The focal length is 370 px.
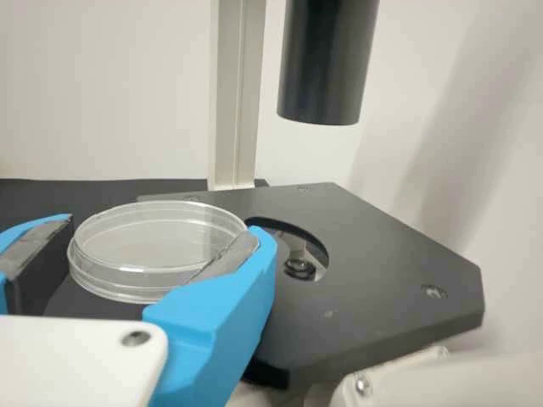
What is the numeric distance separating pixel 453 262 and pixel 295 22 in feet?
0.540

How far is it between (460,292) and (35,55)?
0.852 meters

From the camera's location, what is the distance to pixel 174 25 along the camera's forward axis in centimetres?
76.1

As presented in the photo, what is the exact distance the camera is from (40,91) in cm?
76.3

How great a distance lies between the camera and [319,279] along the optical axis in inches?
7.73

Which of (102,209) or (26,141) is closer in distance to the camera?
(102,209)

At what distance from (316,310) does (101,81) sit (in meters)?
0.773

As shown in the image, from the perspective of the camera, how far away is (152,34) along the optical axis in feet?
2.490

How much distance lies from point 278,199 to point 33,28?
2.321 feet

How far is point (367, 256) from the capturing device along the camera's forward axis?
0.223m

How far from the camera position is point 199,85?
814 millimetres

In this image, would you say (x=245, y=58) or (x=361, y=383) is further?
(x=245, y=58)

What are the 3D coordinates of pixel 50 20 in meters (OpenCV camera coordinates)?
(-0.426, -0.350, 0.718)

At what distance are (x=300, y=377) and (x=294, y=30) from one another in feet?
0.515

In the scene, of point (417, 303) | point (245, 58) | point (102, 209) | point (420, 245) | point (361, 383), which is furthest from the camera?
point (102, 209)

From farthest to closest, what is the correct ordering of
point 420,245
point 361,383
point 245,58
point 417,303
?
point 245,58 > point 420,245 > point 417,303 > point 361,383

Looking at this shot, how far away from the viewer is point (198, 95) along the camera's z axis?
823mm

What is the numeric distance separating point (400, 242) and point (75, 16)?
0.771 m

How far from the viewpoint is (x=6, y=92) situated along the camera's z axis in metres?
0.752

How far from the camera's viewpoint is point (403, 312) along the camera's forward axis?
0.578ft

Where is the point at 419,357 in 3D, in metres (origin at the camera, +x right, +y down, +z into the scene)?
(0.065, 0.068, 0.164)

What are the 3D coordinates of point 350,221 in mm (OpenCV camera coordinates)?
(57, 14, 269)

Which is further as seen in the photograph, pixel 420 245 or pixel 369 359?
pixel 420 245
